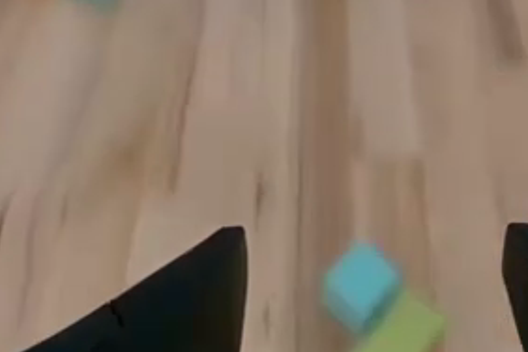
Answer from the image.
Would you say the cyan block at pixel (364,276) is wider than 2 cm?
=> yep
Tell me: right or left, which way does the cyan block at pixel (364,276) have to move to be centred across the width of the photo?
=> left
